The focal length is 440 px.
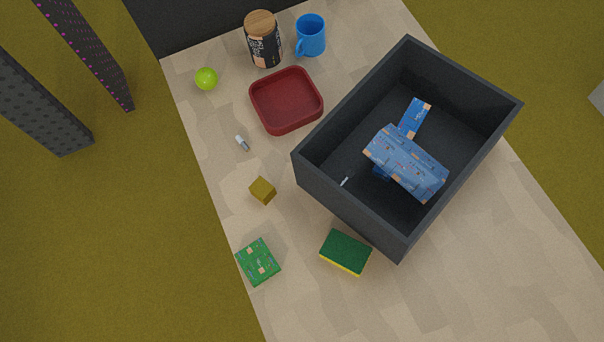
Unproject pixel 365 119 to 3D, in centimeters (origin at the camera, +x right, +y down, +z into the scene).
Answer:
(16.1, -13.2, 110.9)

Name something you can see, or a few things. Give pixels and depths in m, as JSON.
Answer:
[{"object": "box", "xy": [257, 262], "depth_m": 0.958}, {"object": "sponge", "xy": [345, 252], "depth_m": 0.939}, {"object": "tray", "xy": [286, 100], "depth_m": 1.150}]

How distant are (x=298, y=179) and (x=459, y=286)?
421 mm

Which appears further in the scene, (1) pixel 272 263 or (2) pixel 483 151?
(1) pixel 272 263

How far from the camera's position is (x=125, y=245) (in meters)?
1.991

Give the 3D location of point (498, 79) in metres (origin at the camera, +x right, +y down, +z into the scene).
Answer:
(0.992, -0.461, 2.194)

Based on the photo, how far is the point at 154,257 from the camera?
1.957 metres

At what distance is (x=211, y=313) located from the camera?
72.41 inches

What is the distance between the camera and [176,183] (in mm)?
2098

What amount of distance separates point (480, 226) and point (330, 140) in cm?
38.9

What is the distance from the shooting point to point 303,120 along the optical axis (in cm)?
109.6

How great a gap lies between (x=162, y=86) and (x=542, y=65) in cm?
197.7

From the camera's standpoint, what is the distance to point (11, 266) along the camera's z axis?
1.991m

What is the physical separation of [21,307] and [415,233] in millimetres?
1880

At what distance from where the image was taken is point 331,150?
3.489ft

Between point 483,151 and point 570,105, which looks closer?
point 483,151

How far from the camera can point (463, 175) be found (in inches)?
33.48

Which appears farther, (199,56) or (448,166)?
(199,56)
